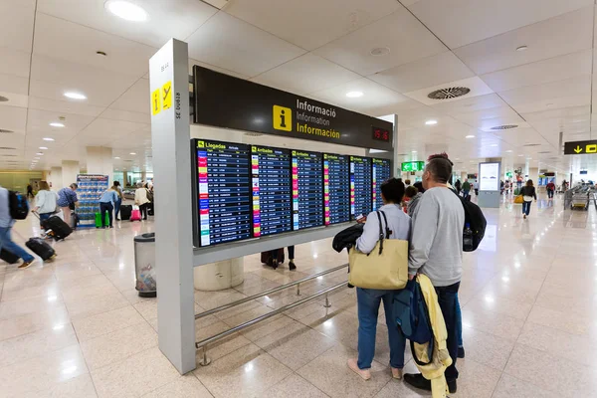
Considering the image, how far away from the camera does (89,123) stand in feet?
24.1

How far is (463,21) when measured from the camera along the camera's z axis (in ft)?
9.43

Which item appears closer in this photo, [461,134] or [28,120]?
[28,120]

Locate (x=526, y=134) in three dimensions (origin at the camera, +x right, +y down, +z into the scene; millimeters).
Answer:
(7737, -2175, 9547)

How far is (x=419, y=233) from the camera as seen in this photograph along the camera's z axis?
6.48ft

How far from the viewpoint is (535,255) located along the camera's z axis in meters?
5.85

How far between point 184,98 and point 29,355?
108 inches

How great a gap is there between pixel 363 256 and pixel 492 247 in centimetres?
610

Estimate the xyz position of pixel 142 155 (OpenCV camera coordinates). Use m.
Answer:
(-7.97, -2.22, 14.43)

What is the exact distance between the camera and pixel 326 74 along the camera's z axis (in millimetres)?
4285

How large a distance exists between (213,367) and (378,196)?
3.06 m

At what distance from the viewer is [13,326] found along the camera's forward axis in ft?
10.1

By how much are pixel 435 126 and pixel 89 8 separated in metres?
8.15

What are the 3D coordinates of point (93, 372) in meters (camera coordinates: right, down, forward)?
(-1.69, 1.43, 2.32)

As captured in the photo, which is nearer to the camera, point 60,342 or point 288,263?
point 60,342

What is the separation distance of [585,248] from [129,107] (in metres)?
10.5

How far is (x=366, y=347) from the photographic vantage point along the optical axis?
2209mm

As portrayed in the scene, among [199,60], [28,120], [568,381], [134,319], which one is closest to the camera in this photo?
[568,381]

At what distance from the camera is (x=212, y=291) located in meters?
4.12

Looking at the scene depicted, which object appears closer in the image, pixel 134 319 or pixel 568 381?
pixel 568 381

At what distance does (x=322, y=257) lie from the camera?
5.93 meters

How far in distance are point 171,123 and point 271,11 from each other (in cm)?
149

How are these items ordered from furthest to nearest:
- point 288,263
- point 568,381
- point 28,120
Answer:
point 28,120 > point 288,263 > point 568,381
